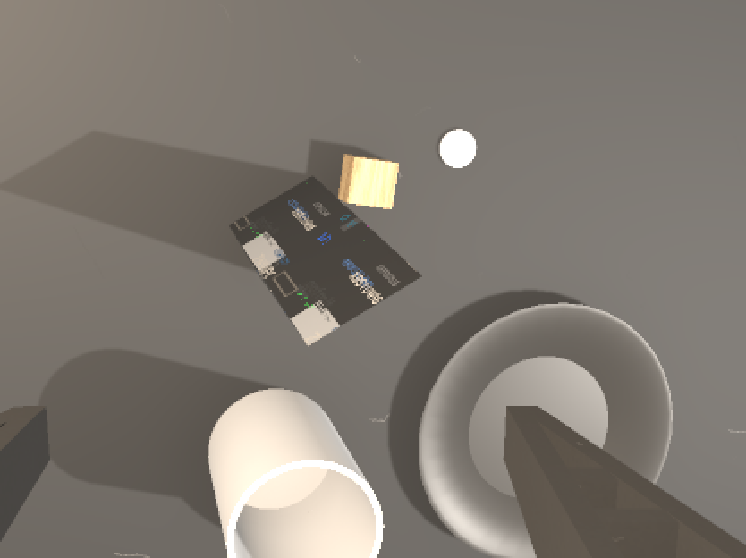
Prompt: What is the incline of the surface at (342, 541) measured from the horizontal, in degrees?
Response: 90°

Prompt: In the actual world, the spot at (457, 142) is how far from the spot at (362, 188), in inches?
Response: 2.5 in

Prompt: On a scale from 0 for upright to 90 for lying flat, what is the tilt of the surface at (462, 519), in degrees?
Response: 71°

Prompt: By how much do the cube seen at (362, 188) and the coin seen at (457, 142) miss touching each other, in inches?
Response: 1.1 in

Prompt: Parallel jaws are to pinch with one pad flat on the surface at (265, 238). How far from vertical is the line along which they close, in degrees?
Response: 79°

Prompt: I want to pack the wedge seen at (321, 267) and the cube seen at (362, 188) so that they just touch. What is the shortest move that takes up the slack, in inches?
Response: 0.2 in

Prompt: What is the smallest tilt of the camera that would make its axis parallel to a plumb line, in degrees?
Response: 18°

